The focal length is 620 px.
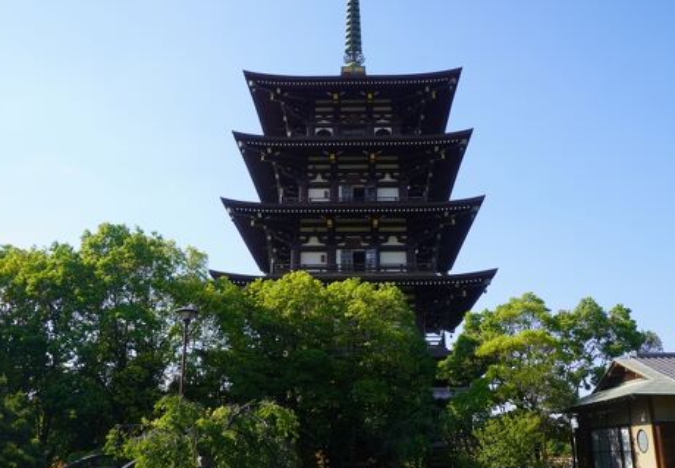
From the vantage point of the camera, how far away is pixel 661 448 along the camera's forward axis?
1849 cm

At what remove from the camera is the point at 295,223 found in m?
28.5

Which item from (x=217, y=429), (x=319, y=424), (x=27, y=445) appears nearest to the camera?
(x=217, y=429)

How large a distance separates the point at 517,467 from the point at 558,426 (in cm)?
489

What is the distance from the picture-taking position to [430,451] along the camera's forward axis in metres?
22.6

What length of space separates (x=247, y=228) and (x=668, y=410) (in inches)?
759

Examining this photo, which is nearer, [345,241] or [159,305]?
[159,305]

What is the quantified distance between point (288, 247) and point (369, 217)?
14.9ft

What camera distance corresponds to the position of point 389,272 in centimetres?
2736

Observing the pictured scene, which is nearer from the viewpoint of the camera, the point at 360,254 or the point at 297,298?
the point at 297,298

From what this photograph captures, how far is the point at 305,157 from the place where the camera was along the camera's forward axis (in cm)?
2996

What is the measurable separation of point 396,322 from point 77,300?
11007 millimetres

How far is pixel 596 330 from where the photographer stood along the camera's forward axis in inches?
1399

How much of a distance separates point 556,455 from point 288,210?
1665 centimetres

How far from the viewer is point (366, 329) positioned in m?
21.4

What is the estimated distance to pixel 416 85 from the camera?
100ft

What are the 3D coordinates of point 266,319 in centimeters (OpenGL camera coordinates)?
(-245, -293, -2140)

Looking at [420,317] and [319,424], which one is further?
[420,317]

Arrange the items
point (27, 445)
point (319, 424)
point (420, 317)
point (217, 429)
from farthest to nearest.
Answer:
point (420, 317) → point (319, 424) → point (27, 445) → point (217, 429)

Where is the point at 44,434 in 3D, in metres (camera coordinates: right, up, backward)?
(-10.01, -6.88, -21.21)

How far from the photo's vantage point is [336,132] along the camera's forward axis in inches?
1228

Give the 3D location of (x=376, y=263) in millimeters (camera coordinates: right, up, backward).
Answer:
(1747, -1315, -27792)

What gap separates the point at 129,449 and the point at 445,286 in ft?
51.8
